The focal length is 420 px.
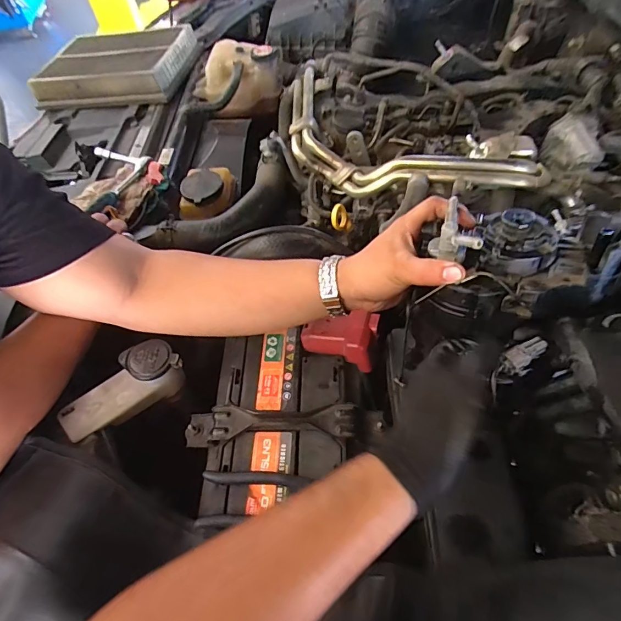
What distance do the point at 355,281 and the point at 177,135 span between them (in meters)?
0.580

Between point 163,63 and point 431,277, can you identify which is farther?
point 163,63

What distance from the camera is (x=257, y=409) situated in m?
0.467

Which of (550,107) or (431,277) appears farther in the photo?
(550,107)

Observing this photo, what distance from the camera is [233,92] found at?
84.3cm

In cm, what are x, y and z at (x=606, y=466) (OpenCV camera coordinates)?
(31.9, 16.8, 44.8)

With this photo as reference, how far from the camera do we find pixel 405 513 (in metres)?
0.299

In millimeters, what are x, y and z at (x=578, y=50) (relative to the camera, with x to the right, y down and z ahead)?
(596, -577, 921)

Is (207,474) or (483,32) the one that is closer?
(207,474)

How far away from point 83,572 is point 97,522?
0.038 m

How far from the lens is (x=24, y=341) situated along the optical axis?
0.442 meters

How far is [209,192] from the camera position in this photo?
0.648 m

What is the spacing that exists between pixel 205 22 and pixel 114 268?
1032mm

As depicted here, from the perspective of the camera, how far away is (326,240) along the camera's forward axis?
0.550 m

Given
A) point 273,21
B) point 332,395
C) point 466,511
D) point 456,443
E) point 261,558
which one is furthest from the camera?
point 273,21

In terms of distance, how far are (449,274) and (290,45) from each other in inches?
38.65

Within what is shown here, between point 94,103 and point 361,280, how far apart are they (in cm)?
88.4

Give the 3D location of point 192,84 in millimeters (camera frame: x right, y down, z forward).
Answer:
(-265, -506, 928)

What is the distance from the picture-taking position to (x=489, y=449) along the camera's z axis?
425mm

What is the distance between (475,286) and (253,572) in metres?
0.277

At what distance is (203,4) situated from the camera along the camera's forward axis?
3.889ft

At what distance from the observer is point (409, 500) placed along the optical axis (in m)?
0.298

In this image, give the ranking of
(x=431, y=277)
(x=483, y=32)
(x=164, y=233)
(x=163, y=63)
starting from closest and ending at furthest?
(x=431, y=277) → (x=164, y=233) → (x=163, y=63) → (x=483, y=32)
